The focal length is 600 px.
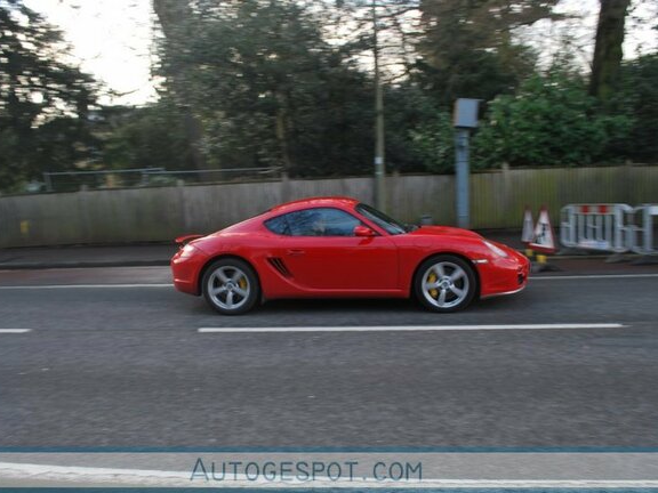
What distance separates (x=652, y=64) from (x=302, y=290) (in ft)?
43.9

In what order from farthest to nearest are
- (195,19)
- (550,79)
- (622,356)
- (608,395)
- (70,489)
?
(550,79)
(195,19)
(622,356)
(608,395)
(70,489)

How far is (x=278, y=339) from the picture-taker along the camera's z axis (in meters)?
6.15

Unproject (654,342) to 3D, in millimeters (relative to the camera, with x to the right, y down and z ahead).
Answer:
(3012, 895, 5606)

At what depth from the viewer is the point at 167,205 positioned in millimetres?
15453

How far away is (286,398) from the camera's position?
448 cm

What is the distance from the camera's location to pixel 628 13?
49.7 ft

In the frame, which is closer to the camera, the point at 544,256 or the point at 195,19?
the point at 544,256

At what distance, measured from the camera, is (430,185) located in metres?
15.3

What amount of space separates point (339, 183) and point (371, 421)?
38.0 feet

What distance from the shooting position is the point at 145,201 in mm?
15492

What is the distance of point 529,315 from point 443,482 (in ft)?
12.9

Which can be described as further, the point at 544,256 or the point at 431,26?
the point at 431,26

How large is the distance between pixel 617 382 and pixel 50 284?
9.22m

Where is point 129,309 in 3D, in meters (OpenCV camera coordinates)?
(-2.63, 0.83, 7.96)

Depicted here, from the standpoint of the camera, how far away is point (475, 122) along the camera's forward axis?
11750 mm

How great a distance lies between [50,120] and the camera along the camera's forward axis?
17.9 meters

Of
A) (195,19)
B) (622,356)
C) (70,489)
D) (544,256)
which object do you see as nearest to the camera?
(70,489)

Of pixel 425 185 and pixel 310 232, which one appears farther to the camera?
pixel 425 185

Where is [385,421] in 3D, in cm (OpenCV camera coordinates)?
(37, 116, 400)

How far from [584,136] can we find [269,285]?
1150 centimetres

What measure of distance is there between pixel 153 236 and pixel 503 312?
10.8 metres

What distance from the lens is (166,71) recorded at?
48.3 ft
